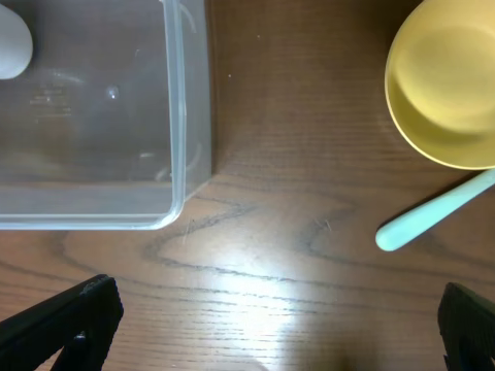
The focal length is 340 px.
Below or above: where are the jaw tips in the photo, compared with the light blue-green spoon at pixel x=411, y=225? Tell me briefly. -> The jaw tips appear below the light blue-green spoon at pixel x=411, y=225 in the photo.
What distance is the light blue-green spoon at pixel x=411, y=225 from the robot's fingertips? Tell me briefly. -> Distance is 20.7 cm.
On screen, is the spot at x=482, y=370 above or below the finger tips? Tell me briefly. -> The spot at x=482, y=370 appears below the finger tips in the image.
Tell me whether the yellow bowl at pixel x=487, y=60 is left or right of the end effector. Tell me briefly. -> Confirmed: right.
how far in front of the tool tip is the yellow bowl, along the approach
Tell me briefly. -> 19.1 cm in the pointing direction.
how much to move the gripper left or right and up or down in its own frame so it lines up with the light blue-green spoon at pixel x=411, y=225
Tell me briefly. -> The gripper should go 11.0 cm right and 7.1 cm down.
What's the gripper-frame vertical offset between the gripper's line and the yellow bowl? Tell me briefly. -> 5.3 cm up in the tool frame.
